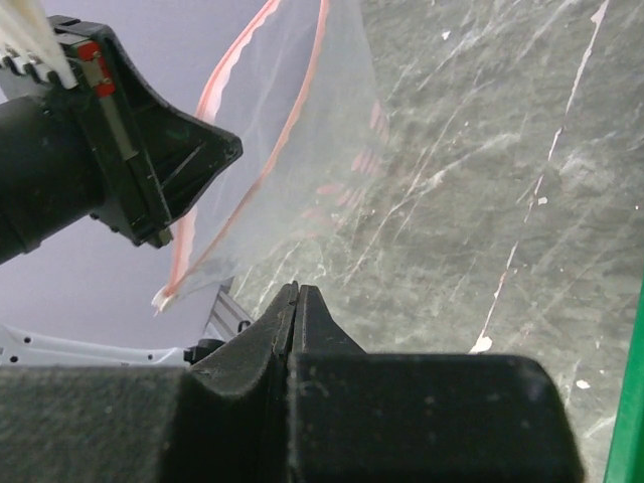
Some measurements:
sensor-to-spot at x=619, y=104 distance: 0.33m
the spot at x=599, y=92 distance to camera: 0.34m
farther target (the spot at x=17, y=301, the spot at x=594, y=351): The spot at x=17, y=301
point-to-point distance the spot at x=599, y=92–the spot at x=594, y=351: 0.20m
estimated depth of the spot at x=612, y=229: 0.31m
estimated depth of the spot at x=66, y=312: 0.68m
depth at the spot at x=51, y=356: 0.38m
